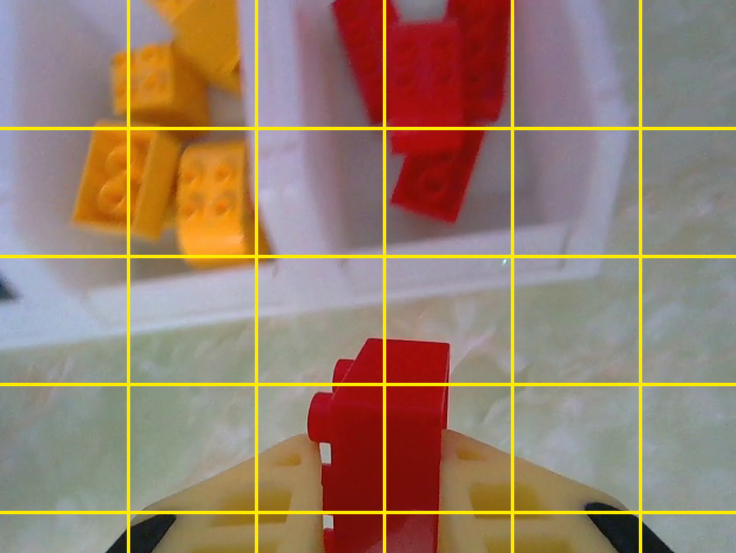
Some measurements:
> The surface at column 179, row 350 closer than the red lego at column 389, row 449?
no
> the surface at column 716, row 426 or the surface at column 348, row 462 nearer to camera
the surface at column 348, row 462
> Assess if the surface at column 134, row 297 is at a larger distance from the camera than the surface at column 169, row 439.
no
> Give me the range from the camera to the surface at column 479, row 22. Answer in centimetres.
21.9 centimeters
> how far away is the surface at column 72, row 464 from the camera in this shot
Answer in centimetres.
24.7 centimeters
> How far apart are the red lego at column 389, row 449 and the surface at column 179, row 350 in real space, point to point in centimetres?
20.0 centimeters
